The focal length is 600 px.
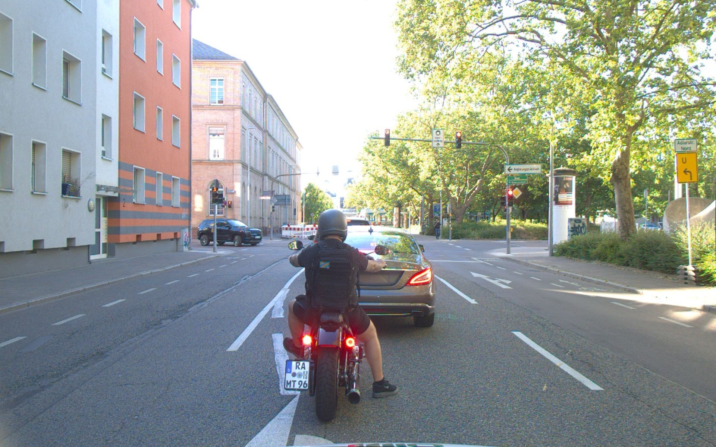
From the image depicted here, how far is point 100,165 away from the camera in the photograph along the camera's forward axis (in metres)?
20.2

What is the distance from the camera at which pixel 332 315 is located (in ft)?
15.6

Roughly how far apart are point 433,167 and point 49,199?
4207cm

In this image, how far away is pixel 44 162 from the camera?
1658 centimetres

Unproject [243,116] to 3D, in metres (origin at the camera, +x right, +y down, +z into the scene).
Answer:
(-9.88, -8.13, 49.53)

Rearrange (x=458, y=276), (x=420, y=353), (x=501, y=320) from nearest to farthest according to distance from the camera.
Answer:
(x=420, y=353), (x=501, y=320), (x=458, y=276)

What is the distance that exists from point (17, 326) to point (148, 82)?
17309mm

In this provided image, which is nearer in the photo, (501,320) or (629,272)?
(501,320)

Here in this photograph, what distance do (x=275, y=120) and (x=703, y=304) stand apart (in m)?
59.3

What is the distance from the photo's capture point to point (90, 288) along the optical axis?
14.0 meters

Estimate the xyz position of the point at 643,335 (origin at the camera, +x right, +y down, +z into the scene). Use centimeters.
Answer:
(394, 155, 849)

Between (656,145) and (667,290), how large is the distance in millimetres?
12121

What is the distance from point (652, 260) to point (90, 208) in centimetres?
1723

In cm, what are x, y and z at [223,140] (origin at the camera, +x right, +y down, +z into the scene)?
(-1128, -610, 4853)

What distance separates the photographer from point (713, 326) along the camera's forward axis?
945cm

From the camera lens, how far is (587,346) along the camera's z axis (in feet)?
25.1

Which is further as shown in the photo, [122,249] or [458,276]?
[122,249]

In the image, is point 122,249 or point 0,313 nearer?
point 0,313

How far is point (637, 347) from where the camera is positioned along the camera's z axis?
7686 millimetres

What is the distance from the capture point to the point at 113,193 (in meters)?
21.3

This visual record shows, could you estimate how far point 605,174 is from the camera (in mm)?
21584

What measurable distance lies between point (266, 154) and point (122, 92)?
127 ft

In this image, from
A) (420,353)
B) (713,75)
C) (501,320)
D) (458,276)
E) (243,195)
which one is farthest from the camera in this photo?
(243,195)
